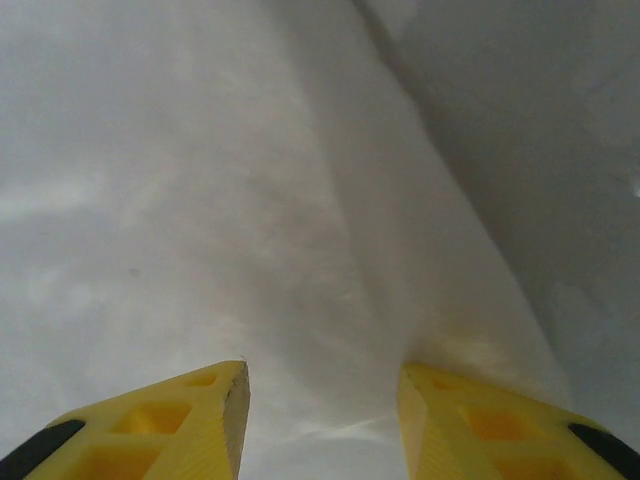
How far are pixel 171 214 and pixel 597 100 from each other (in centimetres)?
9.6

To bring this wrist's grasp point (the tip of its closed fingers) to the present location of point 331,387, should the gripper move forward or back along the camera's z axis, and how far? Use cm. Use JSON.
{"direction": "forward", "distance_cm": 2.3}

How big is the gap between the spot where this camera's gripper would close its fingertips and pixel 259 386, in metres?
0.04

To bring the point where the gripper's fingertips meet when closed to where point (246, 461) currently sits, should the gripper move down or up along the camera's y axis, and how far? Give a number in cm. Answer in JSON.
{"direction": "down", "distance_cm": 5.5}

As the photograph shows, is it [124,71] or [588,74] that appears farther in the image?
[124,71]

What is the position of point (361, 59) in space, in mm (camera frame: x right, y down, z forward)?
(8, -33, 72)

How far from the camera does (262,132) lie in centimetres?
8.5

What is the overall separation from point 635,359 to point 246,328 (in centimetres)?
9.5

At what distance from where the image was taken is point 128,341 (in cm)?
14.3

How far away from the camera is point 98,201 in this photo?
0.11 meters

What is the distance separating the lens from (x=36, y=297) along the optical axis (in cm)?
15.1

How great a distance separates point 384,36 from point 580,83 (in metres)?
0.03

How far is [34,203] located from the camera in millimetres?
124

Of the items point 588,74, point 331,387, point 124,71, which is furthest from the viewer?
point 331,387

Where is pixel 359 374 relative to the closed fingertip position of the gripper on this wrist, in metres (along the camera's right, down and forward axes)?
(0.010, 0.004, 0.017)

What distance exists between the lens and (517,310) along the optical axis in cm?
8.5

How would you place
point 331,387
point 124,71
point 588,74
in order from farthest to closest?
point 331,387 → point 124,71 → point 588,74

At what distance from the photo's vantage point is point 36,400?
0.648 ft

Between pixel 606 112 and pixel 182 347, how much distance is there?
0.425 ft

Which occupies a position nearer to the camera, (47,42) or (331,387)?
(47,42)

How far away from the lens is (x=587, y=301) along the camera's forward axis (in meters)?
0.08

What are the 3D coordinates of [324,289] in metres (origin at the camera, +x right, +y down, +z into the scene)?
(0.002, 0.013, 0.100)

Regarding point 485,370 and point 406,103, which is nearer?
point 406,103

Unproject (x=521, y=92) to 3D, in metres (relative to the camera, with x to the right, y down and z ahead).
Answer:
(0.034, -0.025, 0.066)

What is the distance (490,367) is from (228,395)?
0.203 ft

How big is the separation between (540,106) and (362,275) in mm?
50

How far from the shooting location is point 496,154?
0.235 ft
